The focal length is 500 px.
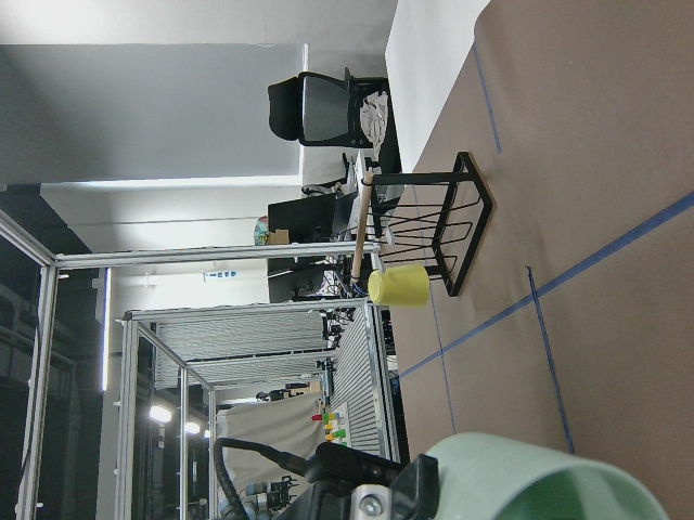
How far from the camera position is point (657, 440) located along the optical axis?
1.415ft

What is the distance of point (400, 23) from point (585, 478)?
1.564m

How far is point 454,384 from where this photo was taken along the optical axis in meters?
0.932

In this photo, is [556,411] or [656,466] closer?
[656,466]

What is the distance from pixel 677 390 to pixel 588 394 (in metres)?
0.126

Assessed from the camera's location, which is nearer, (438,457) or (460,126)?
(438,457)

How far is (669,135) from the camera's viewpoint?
40.0cm

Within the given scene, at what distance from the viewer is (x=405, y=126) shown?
155.3 cm

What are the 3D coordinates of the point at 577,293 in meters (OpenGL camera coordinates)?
(0.245, -0.037, -0.537)

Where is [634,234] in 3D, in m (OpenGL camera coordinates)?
(0.255, 0.021, -0.445)

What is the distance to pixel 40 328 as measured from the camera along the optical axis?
1.304 metres

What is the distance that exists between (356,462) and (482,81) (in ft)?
1.969

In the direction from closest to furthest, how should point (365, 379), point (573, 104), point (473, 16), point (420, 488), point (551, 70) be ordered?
point (420, 488) < point (573, 104) < point (551, 70) < point (473, 16) < point (365, 379)

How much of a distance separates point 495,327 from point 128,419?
5.310 ft

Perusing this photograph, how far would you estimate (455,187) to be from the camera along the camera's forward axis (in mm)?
849

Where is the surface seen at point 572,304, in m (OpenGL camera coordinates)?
(0.244, -0.051, -0.547)

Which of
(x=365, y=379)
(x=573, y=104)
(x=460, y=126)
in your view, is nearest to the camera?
(x=573, y=104)

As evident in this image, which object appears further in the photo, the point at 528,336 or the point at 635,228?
the point at 528,336

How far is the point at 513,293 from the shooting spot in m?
0.681

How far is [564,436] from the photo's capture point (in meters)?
0.578

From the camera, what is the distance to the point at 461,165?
0.814 meters

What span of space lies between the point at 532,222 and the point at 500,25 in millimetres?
273
